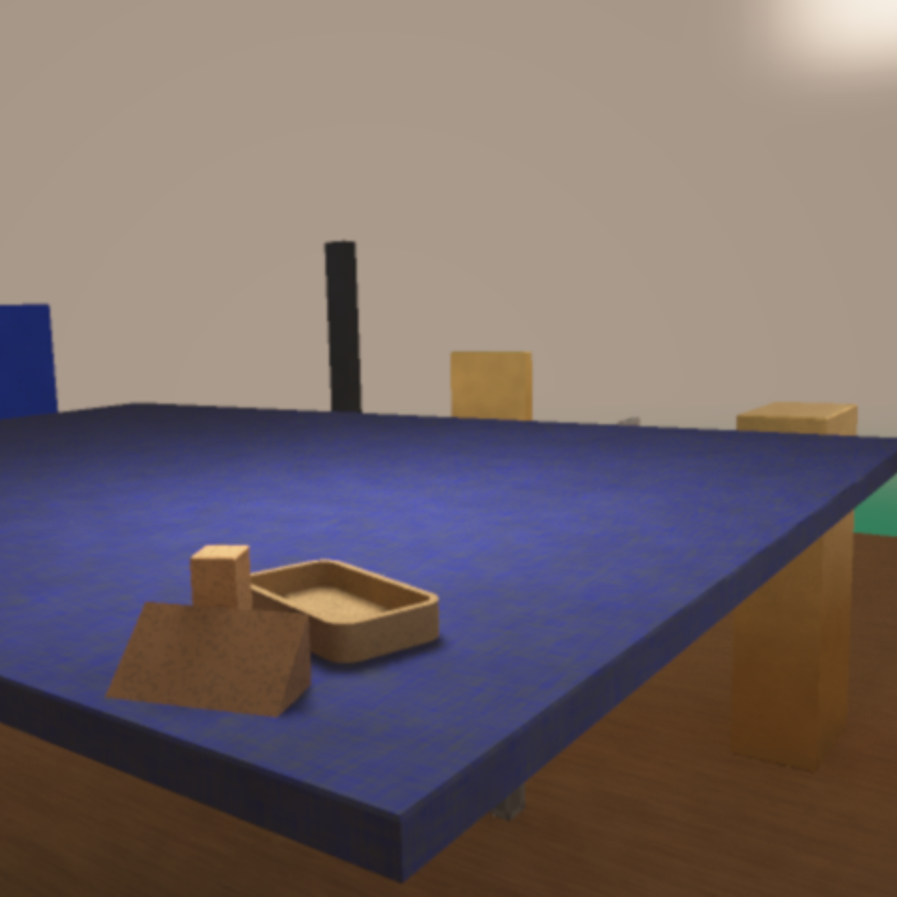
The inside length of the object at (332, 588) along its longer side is 12.7 cm.
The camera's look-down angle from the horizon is 8 deg.
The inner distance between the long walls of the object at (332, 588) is 7.1 cm.
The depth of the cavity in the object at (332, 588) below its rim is 1.8 cm.
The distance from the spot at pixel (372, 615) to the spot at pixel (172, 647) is 11.7 cm.
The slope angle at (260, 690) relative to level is 41 deg.
